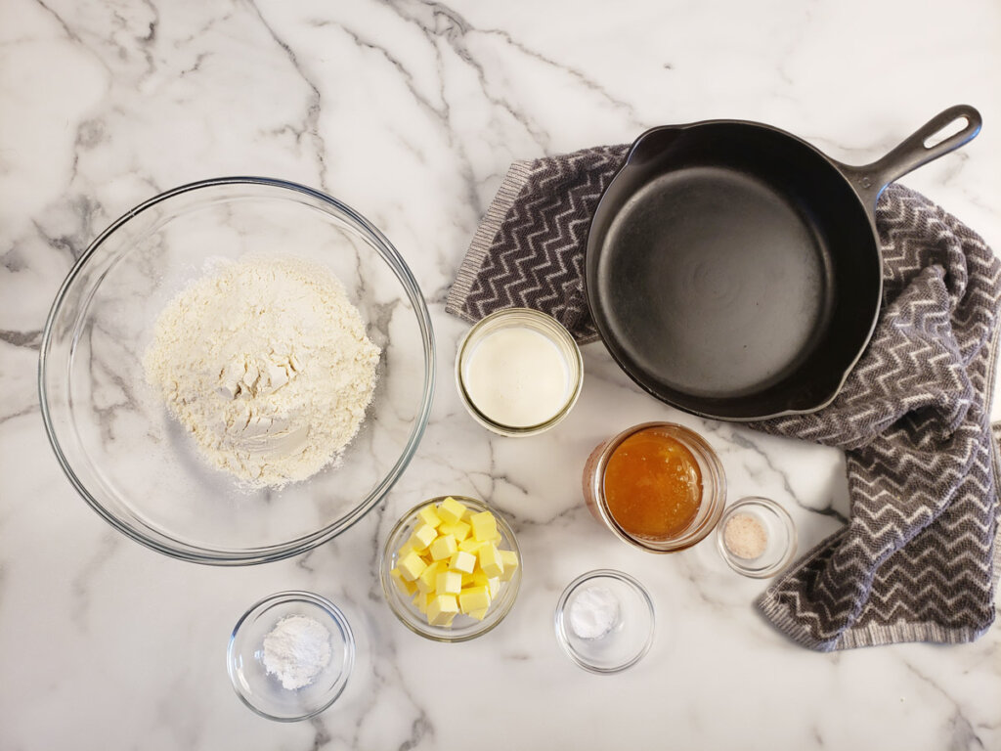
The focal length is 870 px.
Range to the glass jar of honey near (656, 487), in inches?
23.2 in
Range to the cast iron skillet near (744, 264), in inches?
24.8 in
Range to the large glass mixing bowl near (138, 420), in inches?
23.4 in
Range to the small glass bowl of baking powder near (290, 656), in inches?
23.2 in
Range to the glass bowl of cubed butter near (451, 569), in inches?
22.0 in
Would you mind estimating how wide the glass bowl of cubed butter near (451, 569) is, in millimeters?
96 mm
